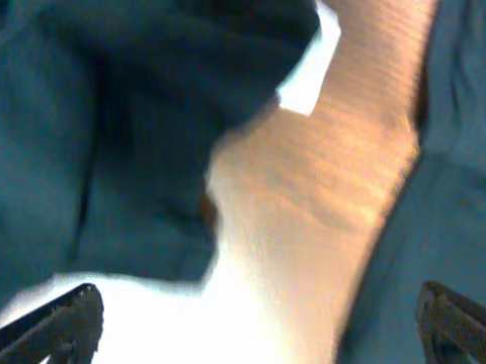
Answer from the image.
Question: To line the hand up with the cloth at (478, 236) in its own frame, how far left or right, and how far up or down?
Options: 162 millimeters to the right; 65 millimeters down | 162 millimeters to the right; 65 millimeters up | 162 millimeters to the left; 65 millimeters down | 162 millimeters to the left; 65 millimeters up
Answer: 162 millimeters to the right; 65 millimeters down

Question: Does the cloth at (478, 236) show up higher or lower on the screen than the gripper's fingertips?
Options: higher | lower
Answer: higher

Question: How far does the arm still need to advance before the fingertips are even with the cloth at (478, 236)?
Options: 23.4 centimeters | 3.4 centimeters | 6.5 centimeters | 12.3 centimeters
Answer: 12.3 centimeters

